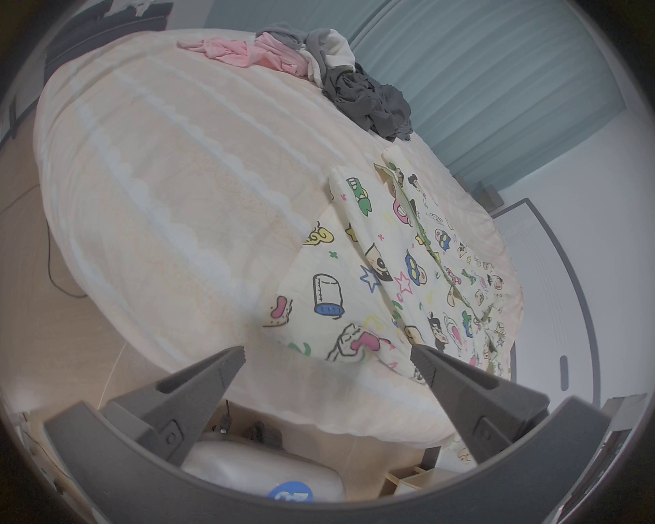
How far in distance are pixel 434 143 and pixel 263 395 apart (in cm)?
177.0

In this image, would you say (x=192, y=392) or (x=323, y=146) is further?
(x=323, y=146)

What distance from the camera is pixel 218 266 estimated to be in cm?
10.2

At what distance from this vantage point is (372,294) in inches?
6.16

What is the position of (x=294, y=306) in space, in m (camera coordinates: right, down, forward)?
(-0.022, 0.030, 0.120)

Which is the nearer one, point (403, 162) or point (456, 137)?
point (403, 162)

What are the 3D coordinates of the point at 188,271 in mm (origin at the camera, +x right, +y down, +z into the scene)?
(-84, 6, 92)

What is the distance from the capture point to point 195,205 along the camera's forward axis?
105 mm

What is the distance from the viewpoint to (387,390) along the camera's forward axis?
138 mm

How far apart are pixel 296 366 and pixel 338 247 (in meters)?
0.101

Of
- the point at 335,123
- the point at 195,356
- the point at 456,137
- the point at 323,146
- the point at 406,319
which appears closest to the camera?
the point at 195,356

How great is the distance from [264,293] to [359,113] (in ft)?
1.368

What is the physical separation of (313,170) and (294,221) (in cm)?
8.4

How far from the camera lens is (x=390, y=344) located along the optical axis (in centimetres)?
13.3

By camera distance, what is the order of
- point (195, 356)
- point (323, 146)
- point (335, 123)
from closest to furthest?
1. point (195, 356)
2. point (323, 146)
3. point (335, 123)

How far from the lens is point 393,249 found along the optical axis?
19.5cm

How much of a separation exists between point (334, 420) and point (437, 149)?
1.777 metres

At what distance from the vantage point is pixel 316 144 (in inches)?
8.44

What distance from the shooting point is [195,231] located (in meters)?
0.100

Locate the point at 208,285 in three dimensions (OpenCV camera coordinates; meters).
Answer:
(-0.072, 0.014, 0.096)

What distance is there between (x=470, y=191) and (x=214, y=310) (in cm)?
201.9

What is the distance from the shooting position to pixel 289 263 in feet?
0.421

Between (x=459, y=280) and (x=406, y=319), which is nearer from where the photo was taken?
(x=406, y=319)
